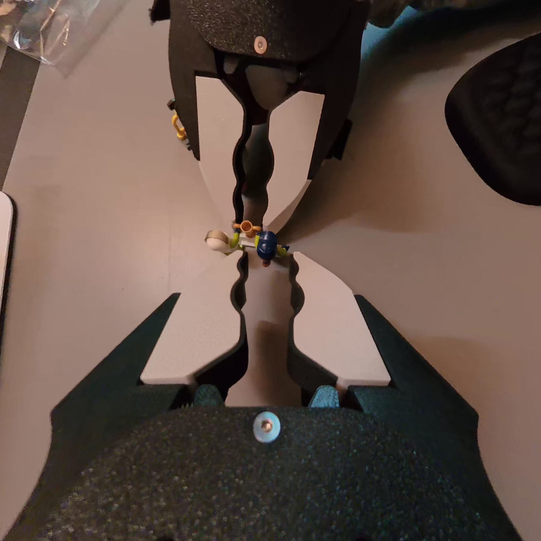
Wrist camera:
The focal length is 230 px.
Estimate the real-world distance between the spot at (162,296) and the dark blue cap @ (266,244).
Approx. 102 millimeters

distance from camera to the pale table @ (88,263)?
Approx. 193 millimeters

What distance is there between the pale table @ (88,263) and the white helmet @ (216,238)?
Approx. 131 millimeters

